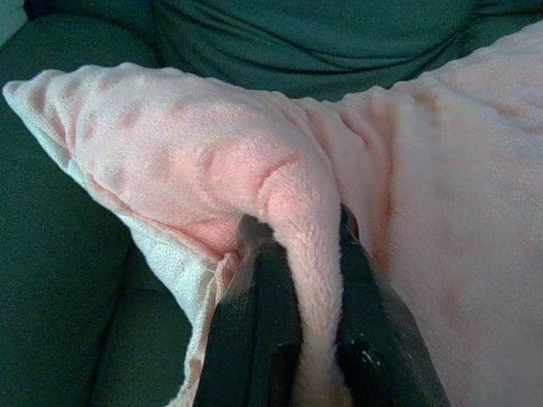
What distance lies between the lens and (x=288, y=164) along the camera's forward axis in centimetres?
7.4

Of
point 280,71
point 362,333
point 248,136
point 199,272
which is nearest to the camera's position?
point 362,333

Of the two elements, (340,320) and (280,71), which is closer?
(340,320)

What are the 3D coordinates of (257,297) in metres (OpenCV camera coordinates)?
(-0.003, 0.017, 0.062)

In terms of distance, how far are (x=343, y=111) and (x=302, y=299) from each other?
0.097m

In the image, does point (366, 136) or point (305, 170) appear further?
point (366, 136)

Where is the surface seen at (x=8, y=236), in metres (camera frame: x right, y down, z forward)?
(-0.196, 0.024, 0.251)

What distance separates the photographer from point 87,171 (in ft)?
0.405

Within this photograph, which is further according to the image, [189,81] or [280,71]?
[280,71]

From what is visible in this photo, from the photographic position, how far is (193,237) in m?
0.114

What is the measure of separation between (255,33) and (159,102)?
40.2 centimetres

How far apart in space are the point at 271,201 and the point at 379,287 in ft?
0.088

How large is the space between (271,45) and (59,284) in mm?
380

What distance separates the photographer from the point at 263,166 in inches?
2.99

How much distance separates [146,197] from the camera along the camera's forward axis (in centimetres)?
11.0

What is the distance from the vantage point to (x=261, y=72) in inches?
18.68

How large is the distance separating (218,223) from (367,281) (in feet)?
0.179

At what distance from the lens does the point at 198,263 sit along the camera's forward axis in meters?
0.112

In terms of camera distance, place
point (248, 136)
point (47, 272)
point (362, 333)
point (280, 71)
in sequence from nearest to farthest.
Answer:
1. point (362, 333)
2. point (248, 136)
3. point (47, 272)
4. point (280, 71)

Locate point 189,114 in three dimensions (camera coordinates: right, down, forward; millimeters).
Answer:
(-24, -26, 98)

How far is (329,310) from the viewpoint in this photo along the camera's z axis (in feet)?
0.202

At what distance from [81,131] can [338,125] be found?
0.093m

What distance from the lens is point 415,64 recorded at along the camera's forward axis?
0.539m
